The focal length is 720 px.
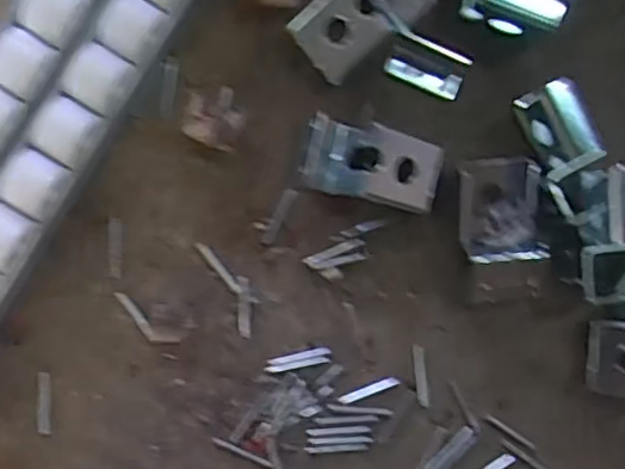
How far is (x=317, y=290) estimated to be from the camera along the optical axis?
455 mm

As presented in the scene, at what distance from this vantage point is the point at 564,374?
0.459 metres

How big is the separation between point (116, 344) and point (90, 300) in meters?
0.032

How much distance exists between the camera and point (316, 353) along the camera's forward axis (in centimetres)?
45.0

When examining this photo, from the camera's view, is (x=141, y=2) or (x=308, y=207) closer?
(x=141, y=2)

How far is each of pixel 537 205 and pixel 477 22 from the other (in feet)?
0.393

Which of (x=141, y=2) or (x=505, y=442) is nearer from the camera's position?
(x=141, y=2)

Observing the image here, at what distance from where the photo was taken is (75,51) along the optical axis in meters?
0.406

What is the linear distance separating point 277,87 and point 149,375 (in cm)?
19.7

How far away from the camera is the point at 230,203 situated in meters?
0.449

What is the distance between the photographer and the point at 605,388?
0.456 m

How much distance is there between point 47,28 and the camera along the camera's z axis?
1.324 feet

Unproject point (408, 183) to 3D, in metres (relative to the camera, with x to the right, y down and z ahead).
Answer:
(0.057, -0.031, 0.436)

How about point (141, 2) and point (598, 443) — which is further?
point (598, 443)

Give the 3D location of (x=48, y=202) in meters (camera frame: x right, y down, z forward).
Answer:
(-0.151, -0.018, 0.405)

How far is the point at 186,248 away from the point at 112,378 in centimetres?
9.2

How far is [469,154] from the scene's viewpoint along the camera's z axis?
0.460 m

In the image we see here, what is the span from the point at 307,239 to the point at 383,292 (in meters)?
0.059

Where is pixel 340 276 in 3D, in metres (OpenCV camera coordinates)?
(0.018, 0.026, 0.455)

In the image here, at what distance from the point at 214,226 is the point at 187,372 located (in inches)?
3.65

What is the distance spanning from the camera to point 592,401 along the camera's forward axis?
18.03 inches
